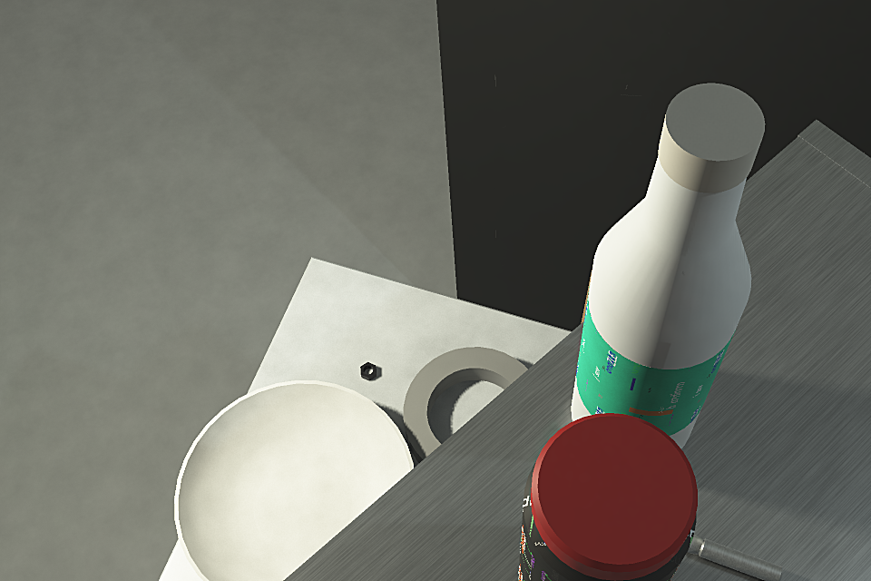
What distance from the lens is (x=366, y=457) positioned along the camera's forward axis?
844 mm

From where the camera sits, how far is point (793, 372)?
53.2 centimetres

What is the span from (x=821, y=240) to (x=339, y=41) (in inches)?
67.84

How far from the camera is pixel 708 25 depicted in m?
1.042

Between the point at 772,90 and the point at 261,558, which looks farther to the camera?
the point at 772,90

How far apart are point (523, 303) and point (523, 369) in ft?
2.667

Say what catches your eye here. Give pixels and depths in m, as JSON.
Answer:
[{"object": "bottle", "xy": [673, 270], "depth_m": 0.369}, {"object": "jar", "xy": [608, 504], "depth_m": 0.351}]

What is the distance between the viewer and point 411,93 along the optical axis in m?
2.096

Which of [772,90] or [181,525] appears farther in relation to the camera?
[772,90]

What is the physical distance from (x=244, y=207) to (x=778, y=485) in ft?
5.209

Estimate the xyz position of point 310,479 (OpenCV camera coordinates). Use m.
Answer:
(-0.100, 0.151, 0.844)

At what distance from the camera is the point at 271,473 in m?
0.849

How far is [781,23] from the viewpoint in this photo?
100.8 centimetres

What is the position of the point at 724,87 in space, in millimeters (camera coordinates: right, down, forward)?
(90, -63, 330)

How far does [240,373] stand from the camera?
5.956 ft

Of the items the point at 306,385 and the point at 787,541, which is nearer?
the point at 787,541

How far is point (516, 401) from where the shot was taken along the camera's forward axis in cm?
53.2

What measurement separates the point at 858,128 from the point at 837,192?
1.851ft
